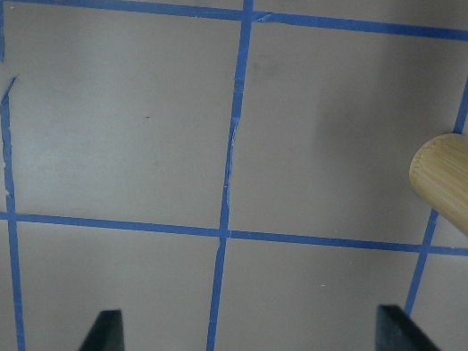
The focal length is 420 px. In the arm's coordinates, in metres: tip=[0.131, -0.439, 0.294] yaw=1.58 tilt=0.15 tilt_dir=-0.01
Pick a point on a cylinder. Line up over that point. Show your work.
Cylinder: pixel (455, 170)
Spot straight below the gripper: (229, 151)
Offset right in the image ≈ 0.209 m
Offset up in the image ≈ -0.008 m
Image right, in the arm's axes = (cos(yaw), sin(yaw)) = (cos(1.58), sin(1.58)) = (-0.009, 1.000)
Image up, in the arm's axes = (-sin(yaw), cos(yaw)) = (-1.000, -0.009)
Move = offset right * image right + offset up * image up = 0.209 * (-0.009, 1.000) + (-0.008) * (-1.000, -0.009) = (0.006, 0.209) m
New position = tip + move = (0.131, -0.439) + (0.006, 0.209) = (0.137, -0.230) m
Length of the move = sqrt(0.006^2 + 0.209^2) = 0.209 m
Lined up before moving (within 0.02 m)? 0.209 >= 0.02, so no
